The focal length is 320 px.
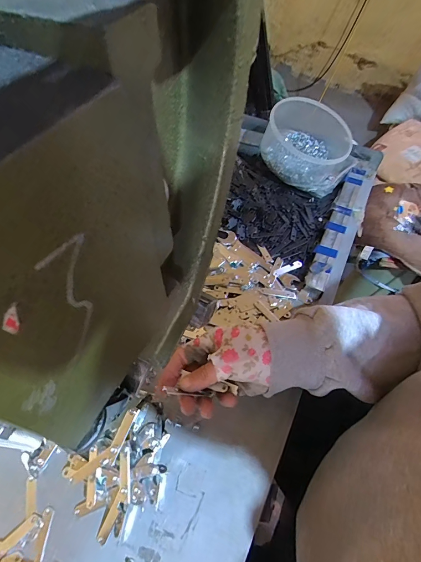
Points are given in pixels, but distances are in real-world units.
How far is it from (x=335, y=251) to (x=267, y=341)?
0.238 m

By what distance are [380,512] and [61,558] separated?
0.931 feet

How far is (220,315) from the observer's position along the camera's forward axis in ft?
1.399

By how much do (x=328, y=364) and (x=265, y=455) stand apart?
12.9 cm

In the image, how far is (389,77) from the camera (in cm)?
223.9

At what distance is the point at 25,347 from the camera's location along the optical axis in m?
0.086

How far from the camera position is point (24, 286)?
0.079 metres

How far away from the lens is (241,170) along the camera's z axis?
1.922 feet

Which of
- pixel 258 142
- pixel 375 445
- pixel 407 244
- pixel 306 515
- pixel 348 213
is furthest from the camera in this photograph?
pixel 407 244

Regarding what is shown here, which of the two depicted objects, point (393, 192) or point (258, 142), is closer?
point (258, 142)

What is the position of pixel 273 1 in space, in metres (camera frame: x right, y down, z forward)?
(0.423, -1.880, 2.125)

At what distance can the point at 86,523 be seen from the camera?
304 millimetres

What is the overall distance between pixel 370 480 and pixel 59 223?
0.319 metres

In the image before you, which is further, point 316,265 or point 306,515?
point 316,265

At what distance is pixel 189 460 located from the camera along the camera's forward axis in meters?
0.339

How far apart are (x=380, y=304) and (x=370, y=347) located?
5.9cm

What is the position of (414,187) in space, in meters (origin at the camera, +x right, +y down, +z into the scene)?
(0.663, -0.306, 1.028)

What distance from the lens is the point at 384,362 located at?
324mm

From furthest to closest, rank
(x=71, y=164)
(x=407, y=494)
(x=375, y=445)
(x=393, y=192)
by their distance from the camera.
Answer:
1. (x=393, y=192)
2. (x=375, y=445)
3. (x=407, y=494)
4. (x=71, y=164)

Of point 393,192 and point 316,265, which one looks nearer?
point 316,265

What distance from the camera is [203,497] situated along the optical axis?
0.320 meters

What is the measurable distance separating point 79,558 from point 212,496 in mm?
132

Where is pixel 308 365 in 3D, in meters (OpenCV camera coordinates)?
(0.096, 0.083, 0.310)
